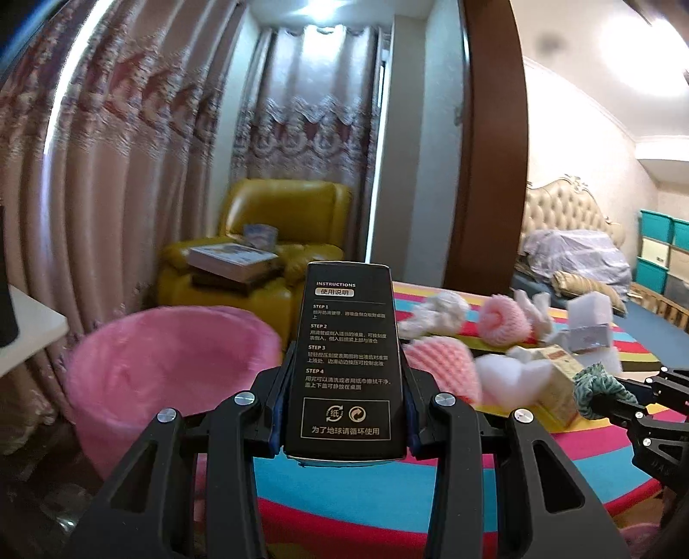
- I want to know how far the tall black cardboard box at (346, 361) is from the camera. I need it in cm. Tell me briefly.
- 9.3 cm from the camera.
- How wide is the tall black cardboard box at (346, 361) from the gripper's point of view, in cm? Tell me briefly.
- 3.9 cm or so.
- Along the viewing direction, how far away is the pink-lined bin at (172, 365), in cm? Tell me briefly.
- I'd say 32.1 cm.
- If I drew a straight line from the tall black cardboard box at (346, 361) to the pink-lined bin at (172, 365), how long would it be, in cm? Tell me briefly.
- Approximately 36.0 cm.
